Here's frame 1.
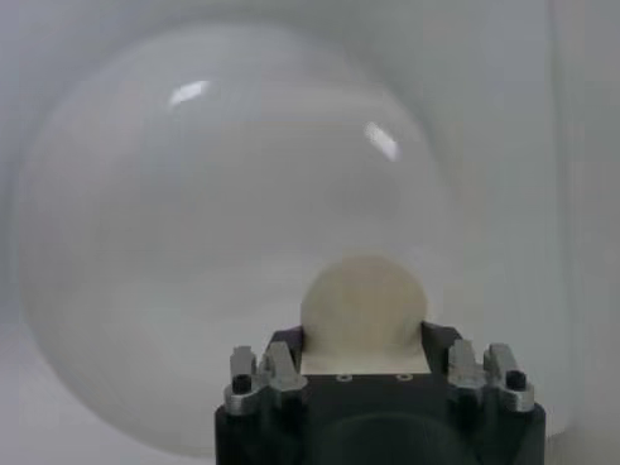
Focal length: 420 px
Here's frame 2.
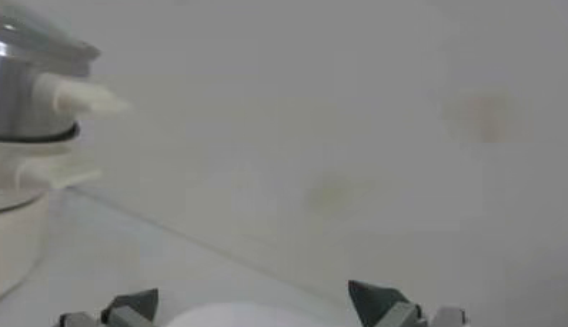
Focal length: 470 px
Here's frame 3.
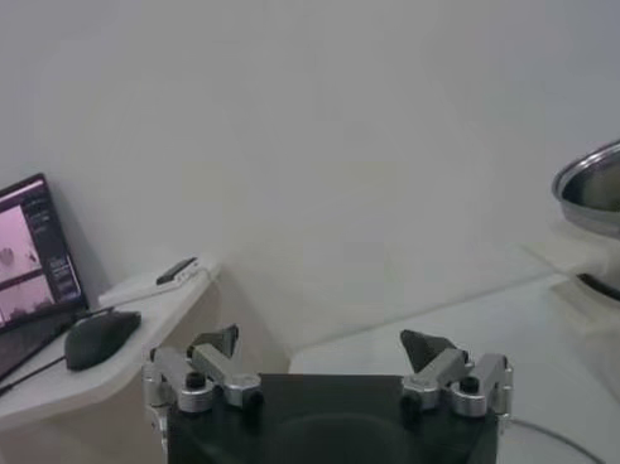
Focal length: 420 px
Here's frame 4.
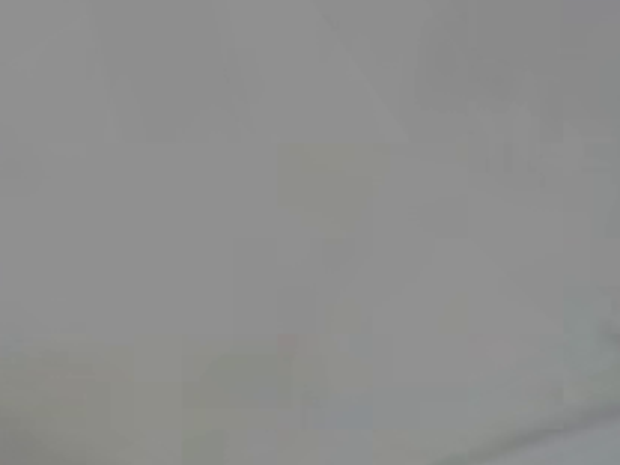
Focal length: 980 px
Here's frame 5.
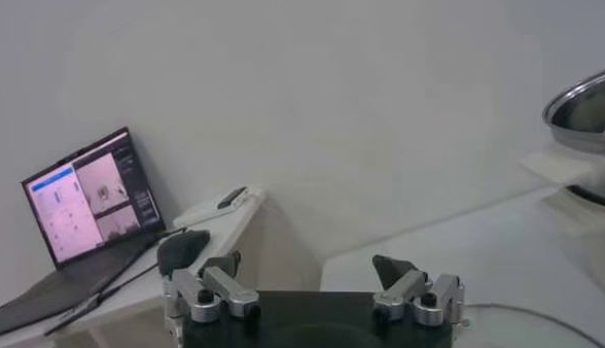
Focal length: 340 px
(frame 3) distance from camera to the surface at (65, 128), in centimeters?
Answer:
68.8 cm
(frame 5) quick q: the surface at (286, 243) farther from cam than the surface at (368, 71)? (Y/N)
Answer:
Y
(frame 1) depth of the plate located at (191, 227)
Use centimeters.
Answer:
31.6 cm
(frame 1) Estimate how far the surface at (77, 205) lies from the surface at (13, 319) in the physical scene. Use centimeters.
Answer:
8.8 cm
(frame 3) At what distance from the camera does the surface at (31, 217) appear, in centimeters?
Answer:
70.8 cm
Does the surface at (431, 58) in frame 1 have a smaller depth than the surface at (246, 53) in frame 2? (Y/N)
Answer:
Y
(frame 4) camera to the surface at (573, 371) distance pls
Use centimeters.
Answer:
71.7 cm
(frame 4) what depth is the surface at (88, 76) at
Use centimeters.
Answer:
64.5 cm
